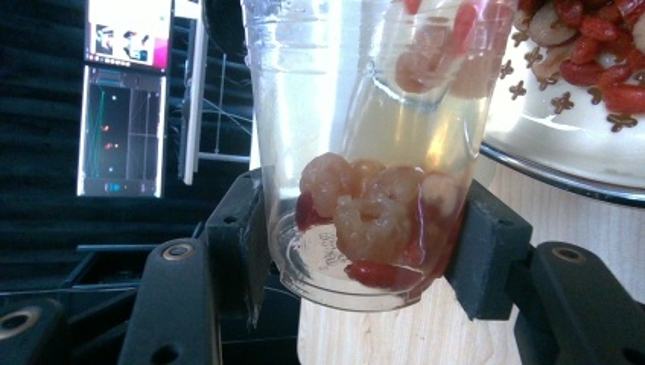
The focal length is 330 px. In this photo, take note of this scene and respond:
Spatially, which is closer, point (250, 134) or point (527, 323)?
point (527, 323)

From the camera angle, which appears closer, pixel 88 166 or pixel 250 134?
pixel 88 166

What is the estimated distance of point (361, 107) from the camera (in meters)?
0.066

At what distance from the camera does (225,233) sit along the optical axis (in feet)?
0.243

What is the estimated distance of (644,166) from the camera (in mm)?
92

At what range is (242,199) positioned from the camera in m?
0.085

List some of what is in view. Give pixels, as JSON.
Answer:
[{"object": "clear plastic cup", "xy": [373, 143]}]

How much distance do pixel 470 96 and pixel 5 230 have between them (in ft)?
7.090

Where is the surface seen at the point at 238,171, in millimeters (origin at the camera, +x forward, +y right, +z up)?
(1990, -508, 72)

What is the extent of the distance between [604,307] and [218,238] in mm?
73

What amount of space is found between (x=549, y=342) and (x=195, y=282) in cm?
6.8

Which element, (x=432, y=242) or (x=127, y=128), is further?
(x=127, y=128)

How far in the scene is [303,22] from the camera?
61 millimetres

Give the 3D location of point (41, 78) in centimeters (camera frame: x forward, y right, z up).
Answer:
(159.3, -136.5, 50.9)

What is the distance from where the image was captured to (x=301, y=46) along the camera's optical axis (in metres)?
0.063

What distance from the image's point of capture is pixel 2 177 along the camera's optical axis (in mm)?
1550

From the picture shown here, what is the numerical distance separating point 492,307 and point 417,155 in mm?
42

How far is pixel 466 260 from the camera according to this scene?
0.273 ft
